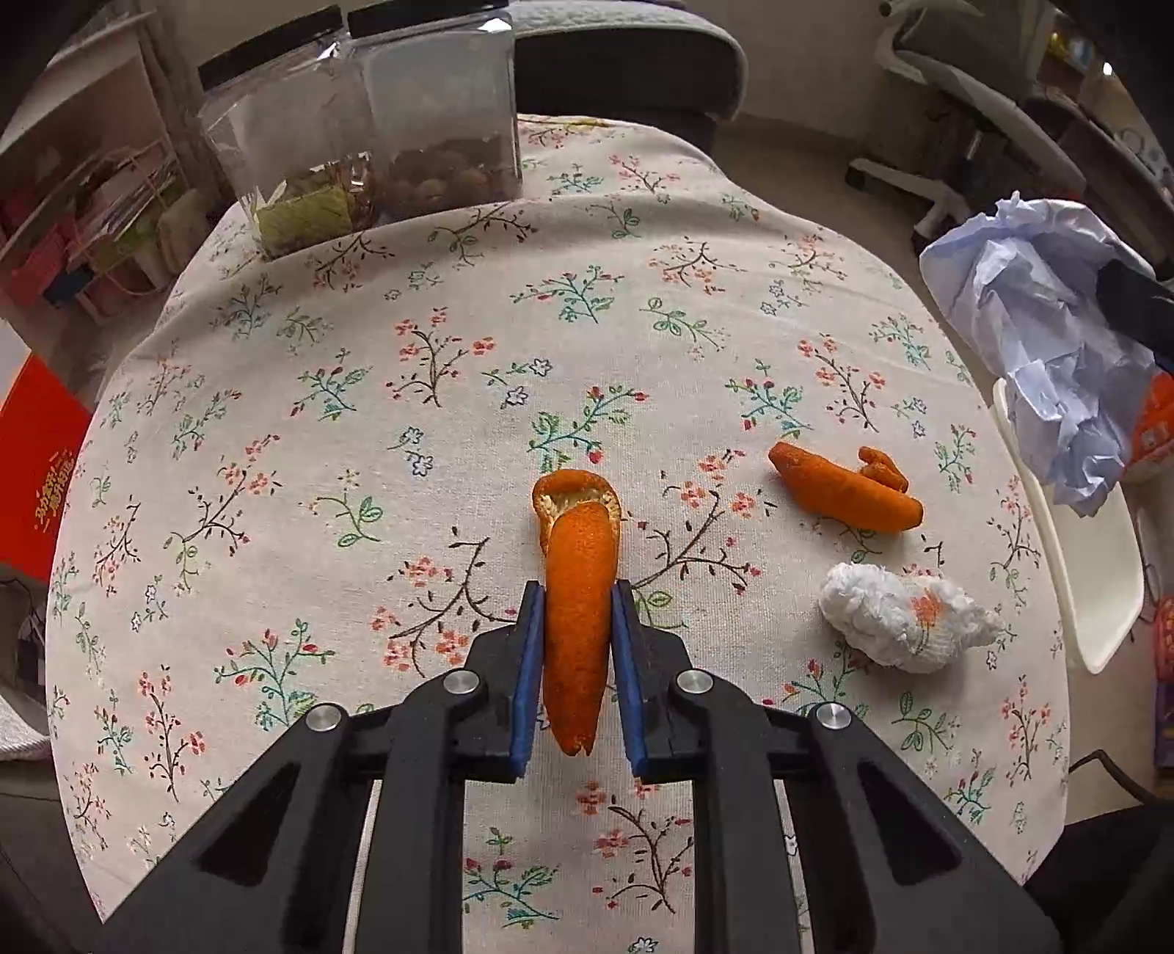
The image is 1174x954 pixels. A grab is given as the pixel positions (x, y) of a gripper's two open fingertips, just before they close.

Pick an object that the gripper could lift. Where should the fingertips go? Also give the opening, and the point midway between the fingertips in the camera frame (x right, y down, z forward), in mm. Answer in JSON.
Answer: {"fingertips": [[823, 547], [852, 464]], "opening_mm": 43, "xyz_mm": [104, 7, 159]}

